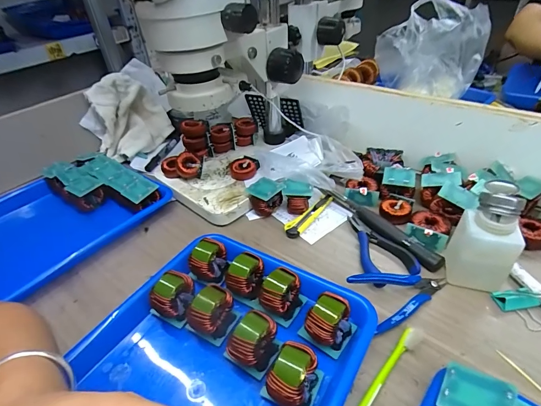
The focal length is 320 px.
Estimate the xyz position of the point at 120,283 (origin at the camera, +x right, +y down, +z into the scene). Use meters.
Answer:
(-0.202, 0.109, 0.429)

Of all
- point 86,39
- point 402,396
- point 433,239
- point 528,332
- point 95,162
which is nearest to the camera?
point 402,396

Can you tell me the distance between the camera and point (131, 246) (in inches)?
18.93

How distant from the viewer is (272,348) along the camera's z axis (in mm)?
321

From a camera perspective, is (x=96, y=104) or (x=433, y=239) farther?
(x=96, y=104)

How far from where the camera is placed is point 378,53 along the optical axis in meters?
0.749

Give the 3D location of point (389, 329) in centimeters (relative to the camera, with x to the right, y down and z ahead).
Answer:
(12.8, 13.7, 35.0)

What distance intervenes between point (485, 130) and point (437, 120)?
0.067 metres

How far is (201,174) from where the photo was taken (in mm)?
562

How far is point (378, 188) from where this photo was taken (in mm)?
520

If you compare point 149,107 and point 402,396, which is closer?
point 402,396

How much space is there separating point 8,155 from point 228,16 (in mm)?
485

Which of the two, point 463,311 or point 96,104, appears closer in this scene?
point 463,311

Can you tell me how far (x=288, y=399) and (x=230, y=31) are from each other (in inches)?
16.33

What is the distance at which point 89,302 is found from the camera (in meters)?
0.407

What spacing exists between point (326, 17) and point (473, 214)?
0.482m

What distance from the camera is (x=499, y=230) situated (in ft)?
1.142

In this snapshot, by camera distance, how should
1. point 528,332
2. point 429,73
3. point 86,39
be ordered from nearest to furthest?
point 528,332 → point 429,73 → point 86,39

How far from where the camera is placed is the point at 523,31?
0.934m

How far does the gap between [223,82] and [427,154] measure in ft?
1.159

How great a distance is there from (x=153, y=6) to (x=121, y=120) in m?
0.344

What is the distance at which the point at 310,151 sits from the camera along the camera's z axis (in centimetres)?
57.2

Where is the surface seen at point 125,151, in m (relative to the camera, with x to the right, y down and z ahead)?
(-0.295, -0.105, 0.651)
